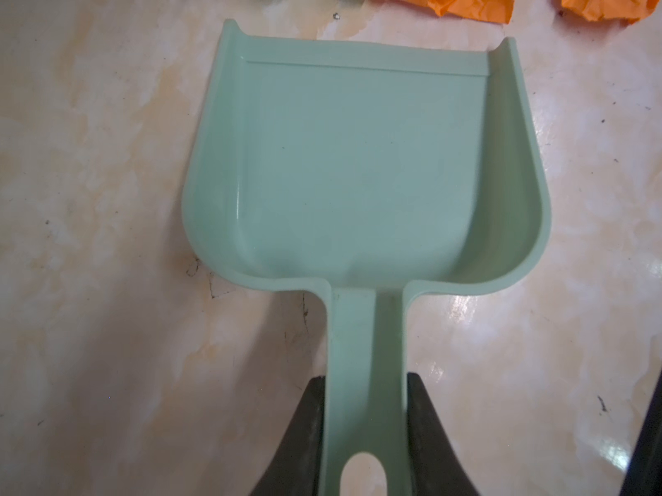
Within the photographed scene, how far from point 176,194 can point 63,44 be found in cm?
9.3

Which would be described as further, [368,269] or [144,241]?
[144,241]

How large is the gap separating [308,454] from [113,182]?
153 mm

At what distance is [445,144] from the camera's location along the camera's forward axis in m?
0.13

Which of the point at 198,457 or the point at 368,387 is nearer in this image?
the point at 368,387

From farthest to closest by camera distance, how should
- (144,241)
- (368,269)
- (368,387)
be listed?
(144,241) > (368,269) > (368,387)

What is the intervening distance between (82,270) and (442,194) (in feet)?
0.59

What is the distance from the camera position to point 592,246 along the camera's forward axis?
13.5 centimetres

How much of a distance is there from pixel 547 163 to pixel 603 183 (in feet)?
0.11

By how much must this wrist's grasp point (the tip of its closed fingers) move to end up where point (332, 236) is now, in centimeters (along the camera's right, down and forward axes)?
(-0.8, -5.2, 3.7)

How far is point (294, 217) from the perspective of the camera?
0.14m

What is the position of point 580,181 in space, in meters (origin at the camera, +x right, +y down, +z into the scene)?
(0.135, -0.033, 0.135)

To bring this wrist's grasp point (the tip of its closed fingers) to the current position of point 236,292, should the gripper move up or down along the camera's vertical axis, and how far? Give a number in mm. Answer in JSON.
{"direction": "up", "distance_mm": 26}

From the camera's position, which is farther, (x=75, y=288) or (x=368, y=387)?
(x=75, y=288)

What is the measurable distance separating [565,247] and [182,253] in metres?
0.20

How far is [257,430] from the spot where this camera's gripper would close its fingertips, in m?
0.08

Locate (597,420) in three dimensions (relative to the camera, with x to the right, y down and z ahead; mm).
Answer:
(138, 84, 134)

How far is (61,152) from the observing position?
153 millimetres

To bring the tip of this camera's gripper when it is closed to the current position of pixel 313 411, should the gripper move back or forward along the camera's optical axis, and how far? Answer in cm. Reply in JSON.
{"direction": "back", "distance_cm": 1.7}

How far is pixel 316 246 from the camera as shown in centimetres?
13.3

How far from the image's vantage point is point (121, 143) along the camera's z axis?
0.496 feet

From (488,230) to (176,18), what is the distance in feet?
0.62

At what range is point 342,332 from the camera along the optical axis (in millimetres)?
90

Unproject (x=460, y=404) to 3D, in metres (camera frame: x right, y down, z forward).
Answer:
(0.066, 0.074, 0.138)

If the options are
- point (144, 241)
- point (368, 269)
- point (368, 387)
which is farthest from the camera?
point (144, 241)

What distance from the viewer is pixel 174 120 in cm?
15.0

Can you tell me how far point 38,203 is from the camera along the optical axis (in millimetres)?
153
